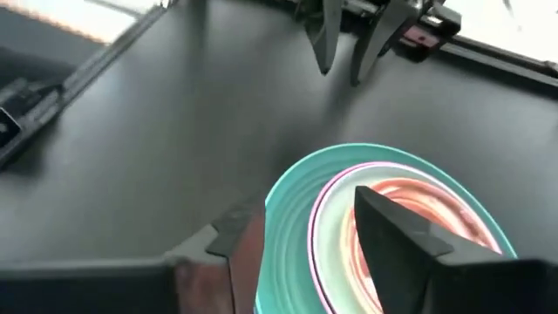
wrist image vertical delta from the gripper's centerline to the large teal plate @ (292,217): 0.09 meters down
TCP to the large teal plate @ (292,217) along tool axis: 0.12 meters
